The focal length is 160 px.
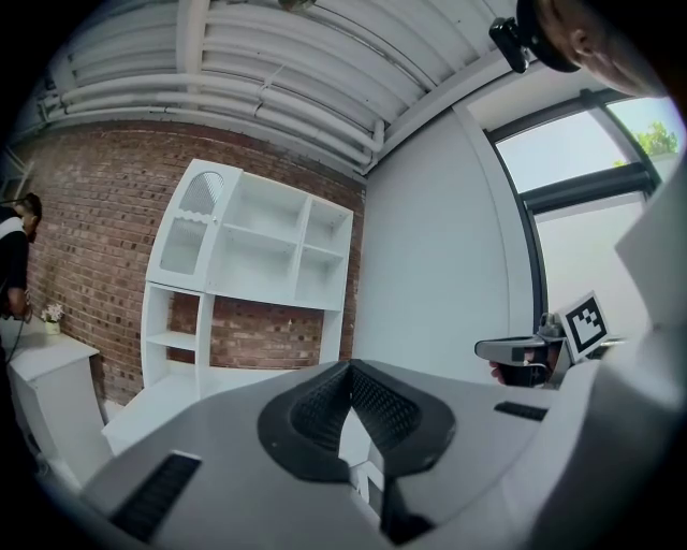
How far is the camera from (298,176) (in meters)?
1.157

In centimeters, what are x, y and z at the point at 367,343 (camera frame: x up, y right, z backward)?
(-46.8, 15.6, -111.8)

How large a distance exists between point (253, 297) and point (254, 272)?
0.254 m

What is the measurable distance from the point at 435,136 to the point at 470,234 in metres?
0.826

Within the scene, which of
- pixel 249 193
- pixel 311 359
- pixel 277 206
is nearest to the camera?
pixel 249 193

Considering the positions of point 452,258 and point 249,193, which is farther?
point 249,193

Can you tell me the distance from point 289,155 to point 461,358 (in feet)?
5.801

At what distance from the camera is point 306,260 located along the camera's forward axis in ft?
3.453

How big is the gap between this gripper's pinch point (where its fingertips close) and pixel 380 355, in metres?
1.009

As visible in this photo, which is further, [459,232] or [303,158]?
[303,158]

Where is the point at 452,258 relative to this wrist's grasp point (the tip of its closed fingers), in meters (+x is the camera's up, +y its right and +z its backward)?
(0.151, 0.510, -0.597)

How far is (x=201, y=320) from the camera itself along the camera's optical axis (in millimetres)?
551

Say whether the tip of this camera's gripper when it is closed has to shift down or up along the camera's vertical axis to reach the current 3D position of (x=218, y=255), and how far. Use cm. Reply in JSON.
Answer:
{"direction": "up", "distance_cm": 16.8}

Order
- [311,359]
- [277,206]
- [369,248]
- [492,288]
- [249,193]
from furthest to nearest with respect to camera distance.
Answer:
[369,248] → [311,359] → [277,206] → [249,193] → [492,288]

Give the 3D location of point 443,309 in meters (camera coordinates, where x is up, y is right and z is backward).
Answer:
(-0.151, 0.467, -0.702)

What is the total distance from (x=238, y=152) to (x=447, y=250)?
1.557 metres

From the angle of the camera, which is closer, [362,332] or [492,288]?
[492,288]

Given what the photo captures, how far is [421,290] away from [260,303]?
96.0 centimetres

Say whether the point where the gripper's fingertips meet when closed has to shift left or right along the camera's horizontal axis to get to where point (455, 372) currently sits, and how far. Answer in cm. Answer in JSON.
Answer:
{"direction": "right", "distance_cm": 47.2}

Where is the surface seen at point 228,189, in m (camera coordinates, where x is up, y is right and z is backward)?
(0.429, -0.569, -0.627)

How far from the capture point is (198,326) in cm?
53.3

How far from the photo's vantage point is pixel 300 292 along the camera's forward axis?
1017mm

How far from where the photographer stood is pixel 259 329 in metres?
0.924

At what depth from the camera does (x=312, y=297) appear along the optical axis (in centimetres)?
106.2

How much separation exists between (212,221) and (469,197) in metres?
1.228

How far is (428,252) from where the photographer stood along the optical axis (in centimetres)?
83.3

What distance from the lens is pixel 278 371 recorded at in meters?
0.879
